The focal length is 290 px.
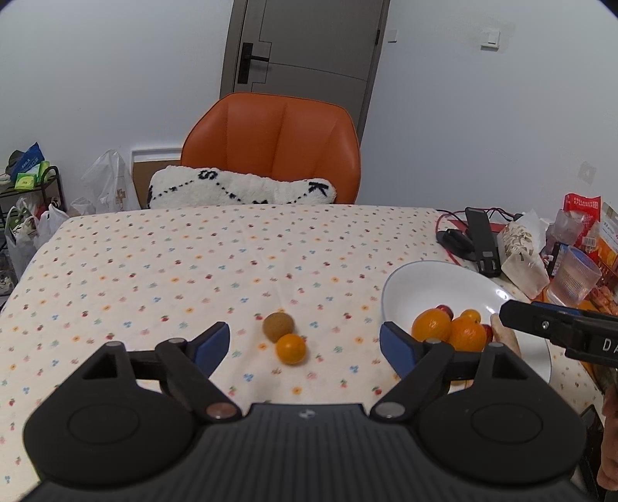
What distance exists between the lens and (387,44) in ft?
4.272

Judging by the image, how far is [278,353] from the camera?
219 millimetres

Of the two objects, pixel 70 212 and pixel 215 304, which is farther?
pixel 70 212

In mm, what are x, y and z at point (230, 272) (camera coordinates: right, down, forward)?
(-85, 15, 310)

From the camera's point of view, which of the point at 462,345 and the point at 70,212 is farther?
the point at 70,212

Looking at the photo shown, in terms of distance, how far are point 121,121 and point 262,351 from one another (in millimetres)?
1595

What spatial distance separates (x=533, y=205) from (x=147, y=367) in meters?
1.056

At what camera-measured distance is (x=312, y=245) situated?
0.382 meters

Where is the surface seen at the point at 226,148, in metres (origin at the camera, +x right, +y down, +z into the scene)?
(-0.220, -0.298, 0.722)

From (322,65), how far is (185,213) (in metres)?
1.435

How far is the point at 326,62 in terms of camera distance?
136.3cm

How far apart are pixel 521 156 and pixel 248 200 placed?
2.963ft

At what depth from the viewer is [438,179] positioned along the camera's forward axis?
1153 mm

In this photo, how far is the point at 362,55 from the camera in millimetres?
1379

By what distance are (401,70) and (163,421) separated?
1682mm

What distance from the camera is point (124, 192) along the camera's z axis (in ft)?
4.098

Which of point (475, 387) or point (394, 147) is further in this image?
point (394, 147)

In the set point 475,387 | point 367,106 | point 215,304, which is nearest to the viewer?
point 475,387

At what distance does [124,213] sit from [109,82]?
4.360 ft

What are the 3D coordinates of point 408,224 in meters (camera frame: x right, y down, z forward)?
(0.177, -0.059, 0.483)

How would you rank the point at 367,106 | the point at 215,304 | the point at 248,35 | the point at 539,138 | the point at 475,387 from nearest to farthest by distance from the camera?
the point at 475,387 → the point at 215,304 → the point at 539,138 → the point at 248,35 → the point at 367,106

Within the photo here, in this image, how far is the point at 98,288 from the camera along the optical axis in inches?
9.78

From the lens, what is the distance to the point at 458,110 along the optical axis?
3.176 ft
